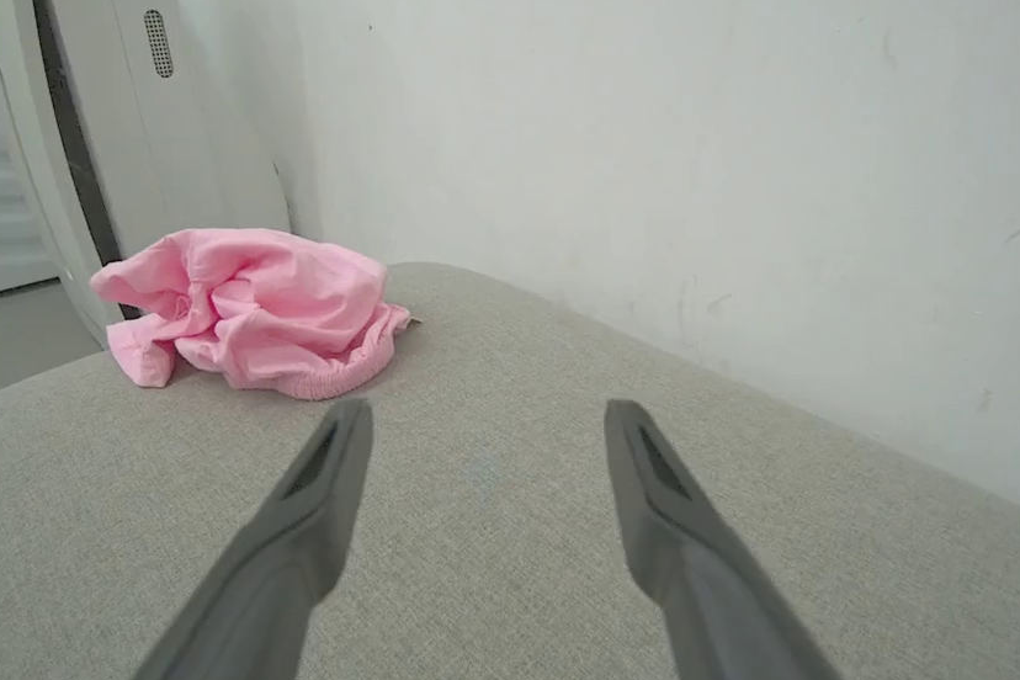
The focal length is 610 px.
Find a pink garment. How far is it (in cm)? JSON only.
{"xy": [263, 302], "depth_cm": 39.1}
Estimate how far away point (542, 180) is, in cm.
68.3
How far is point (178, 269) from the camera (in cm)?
41.7
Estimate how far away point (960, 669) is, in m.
0.23
